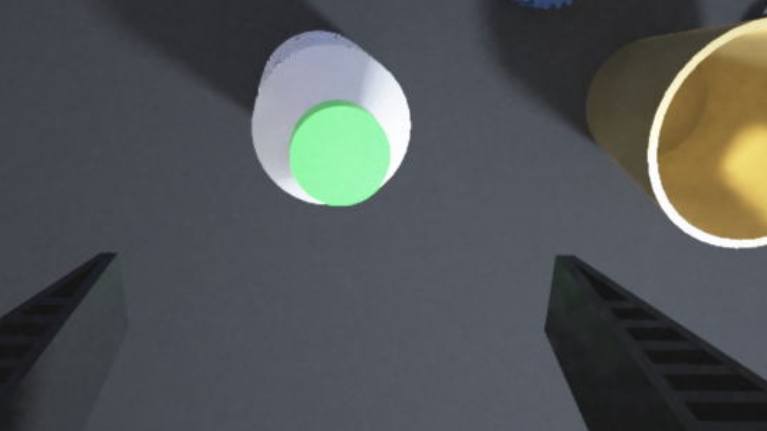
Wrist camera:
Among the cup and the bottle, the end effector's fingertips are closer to the bottle.
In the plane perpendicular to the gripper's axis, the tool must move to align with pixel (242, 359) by 5.1 centimetres left and 15.7 centimetres down.
